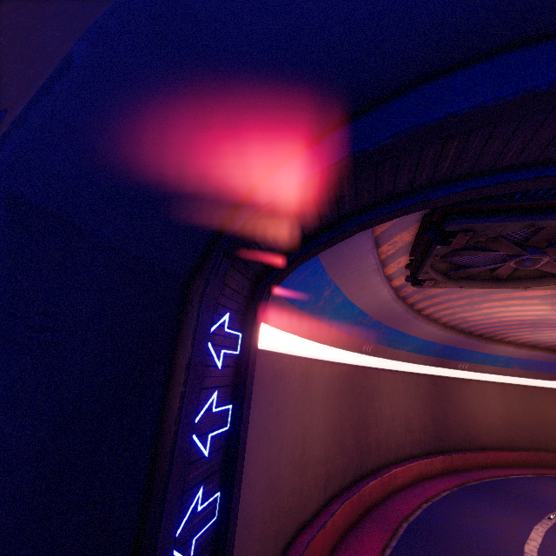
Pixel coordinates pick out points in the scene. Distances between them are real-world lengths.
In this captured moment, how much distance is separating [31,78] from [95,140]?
0.52 metres

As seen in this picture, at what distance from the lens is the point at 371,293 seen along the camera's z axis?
1222 centimetres

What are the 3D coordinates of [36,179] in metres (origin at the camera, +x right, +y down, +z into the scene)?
(-1.90, -0.78, 2.19)

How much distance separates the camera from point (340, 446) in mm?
14688

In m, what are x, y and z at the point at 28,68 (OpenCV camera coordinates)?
(-1.93, -1.62, 2.15)

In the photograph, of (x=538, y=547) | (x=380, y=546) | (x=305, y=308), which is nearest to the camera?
(x=305, y=308)

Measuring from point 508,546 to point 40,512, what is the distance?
20747mm

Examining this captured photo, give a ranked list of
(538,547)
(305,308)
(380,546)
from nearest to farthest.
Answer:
1. (305,308)
2. (380,546)
3. (538,547)

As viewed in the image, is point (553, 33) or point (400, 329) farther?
point (400, 329)

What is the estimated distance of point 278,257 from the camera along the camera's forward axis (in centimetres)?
619

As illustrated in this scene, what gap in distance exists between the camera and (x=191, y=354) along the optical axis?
3850mm

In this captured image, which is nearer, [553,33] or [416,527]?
[553,33]

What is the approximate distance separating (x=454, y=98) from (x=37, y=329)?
5.57 metres

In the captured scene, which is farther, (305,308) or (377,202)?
(305,308)

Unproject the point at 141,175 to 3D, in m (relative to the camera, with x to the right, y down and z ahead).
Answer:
(-1.42, -1.06, 2.88)

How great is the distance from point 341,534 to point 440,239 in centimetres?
1388

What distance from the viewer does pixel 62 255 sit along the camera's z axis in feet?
8.07

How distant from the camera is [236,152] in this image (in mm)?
3709

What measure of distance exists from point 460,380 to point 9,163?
34126 mm

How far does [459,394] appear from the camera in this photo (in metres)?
27.1

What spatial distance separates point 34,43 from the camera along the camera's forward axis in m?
2.26

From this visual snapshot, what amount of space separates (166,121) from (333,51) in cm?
216

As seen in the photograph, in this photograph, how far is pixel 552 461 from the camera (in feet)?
92.4
